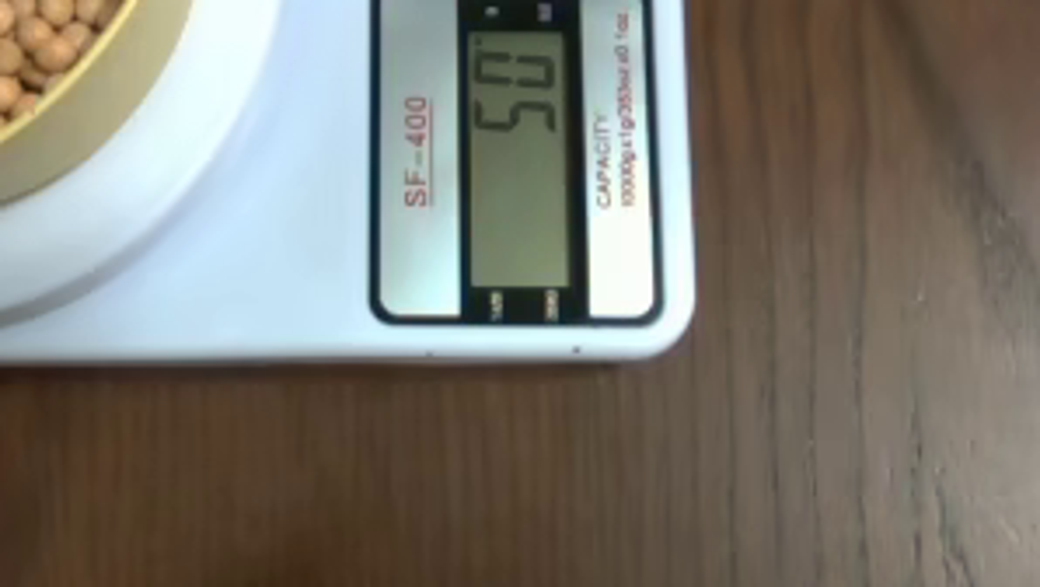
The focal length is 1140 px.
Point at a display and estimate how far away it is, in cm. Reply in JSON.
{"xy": [521, 110], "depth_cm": 21.9}
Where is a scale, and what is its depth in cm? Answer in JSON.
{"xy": [382, 186], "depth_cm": 21.6}
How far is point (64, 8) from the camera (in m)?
0.19
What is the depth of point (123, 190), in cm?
20.5
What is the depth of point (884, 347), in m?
0.22
